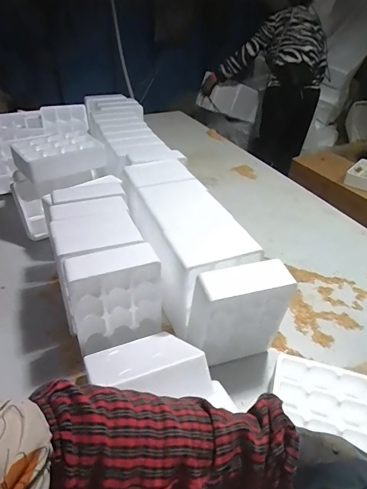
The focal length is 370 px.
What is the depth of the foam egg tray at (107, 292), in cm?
77.1
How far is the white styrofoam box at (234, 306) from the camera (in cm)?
75.4
